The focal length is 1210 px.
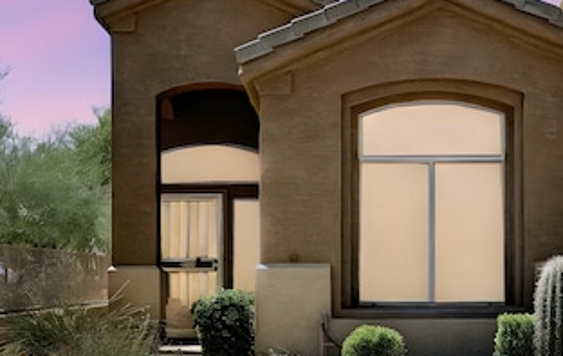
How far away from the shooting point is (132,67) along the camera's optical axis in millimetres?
18948

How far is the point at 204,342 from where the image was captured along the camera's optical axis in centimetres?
1450

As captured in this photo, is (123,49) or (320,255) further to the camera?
(123,49)

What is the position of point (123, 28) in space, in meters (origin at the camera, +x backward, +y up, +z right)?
(-18.95, 2.34, -2.47)

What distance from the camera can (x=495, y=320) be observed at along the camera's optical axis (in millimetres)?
14152

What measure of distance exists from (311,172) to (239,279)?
6683mm

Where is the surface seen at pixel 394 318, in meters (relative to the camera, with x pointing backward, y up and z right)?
(-14.23, -1.66, 1.33)

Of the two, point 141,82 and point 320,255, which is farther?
point 141,82

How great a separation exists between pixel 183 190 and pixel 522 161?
7.84 meters

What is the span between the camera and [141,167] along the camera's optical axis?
745 inches

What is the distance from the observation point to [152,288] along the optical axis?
19.0 metres

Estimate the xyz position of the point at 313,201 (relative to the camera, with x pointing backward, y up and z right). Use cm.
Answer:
(-1424, -28, 37)

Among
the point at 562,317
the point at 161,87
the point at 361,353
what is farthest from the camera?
the point at 161,87

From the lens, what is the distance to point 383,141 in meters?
14.7

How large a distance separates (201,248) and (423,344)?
7.08 m

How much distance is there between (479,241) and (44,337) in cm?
562

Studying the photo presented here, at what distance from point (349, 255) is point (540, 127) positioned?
8.99ft

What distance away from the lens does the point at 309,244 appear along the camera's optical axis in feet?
46.8

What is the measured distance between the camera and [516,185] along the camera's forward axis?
47.2 feet

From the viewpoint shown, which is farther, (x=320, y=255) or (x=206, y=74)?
(x=206, y=74)

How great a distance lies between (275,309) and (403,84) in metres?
3.10

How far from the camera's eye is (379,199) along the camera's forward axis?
14.7 m

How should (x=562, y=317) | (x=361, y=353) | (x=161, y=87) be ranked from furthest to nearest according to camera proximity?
(x=161, y=87) > (x=361, y=353) > (x=562, y=317)
